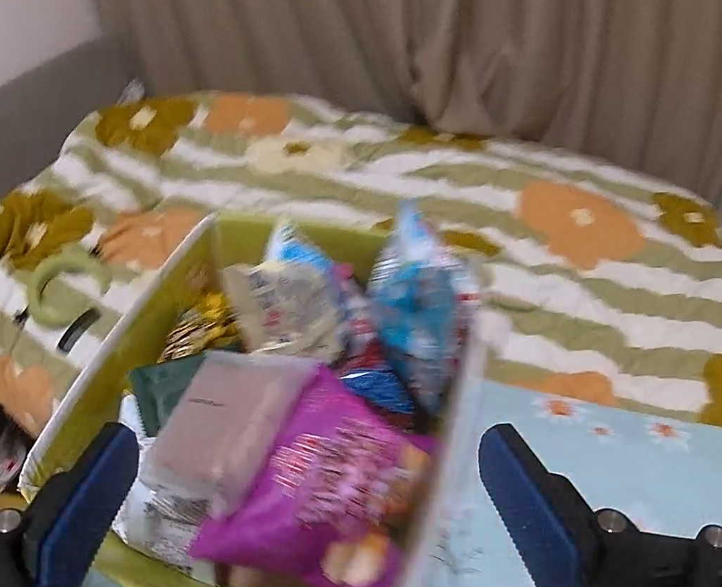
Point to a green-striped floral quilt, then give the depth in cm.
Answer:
(587,265), 75.5 cm

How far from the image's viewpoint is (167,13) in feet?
3.68

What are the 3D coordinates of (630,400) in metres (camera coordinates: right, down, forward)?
(0.421, 0.158, 0.561)

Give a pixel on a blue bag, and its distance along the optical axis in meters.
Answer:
(417,308), 0.260 meters

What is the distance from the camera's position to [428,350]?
0.880 ft

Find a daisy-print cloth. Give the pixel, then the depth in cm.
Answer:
(622, 484), 30.8 cm

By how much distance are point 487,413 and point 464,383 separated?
133mm

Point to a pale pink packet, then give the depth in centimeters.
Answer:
(234,421), 21.6 centimeters

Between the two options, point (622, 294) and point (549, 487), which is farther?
point (622, 294)

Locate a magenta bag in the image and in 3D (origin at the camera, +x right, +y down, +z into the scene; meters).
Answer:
[340, 491], at (-0.008, 0.098, 0.199)

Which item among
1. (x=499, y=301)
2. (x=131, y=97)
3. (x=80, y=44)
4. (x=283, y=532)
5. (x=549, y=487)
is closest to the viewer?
(x=549, y=487)

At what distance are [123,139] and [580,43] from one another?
1297mm

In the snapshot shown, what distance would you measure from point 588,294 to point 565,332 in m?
0.10

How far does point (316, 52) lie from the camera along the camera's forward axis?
120.3cm

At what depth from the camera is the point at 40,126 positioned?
3.065 ft

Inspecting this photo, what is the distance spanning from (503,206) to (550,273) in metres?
0.20

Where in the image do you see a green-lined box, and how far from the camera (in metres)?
[107, 364], 0.285 metres

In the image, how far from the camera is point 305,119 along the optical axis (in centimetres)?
116.8

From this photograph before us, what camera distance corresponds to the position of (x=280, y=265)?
0.27 meters

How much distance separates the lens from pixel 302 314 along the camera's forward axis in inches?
10.68

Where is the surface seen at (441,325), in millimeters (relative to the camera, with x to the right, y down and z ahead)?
(48, 19, 254)

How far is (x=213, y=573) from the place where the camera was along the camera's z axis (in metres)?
0.23

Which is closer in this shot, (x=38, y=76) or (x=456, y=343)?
(x=456, y=343)
